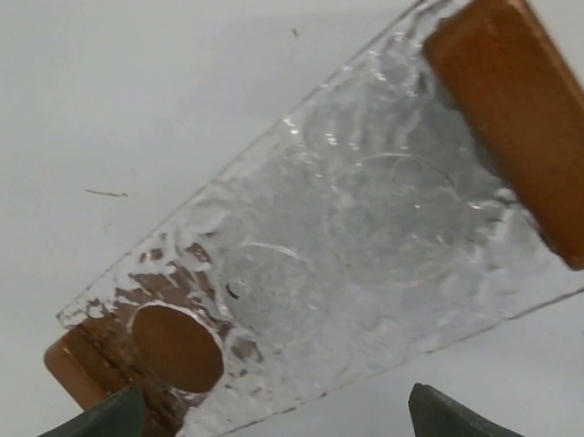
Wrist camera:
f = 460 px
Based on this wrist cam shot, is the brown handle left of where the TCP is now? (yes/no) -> No.
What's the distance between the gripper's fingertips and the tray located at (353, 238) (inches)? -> Approximately 1.7 inches.
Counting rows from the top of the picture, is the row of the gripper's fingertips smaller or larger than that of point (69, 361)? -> Smaller.
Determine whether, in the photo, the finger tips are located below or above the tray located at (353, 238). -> Below.
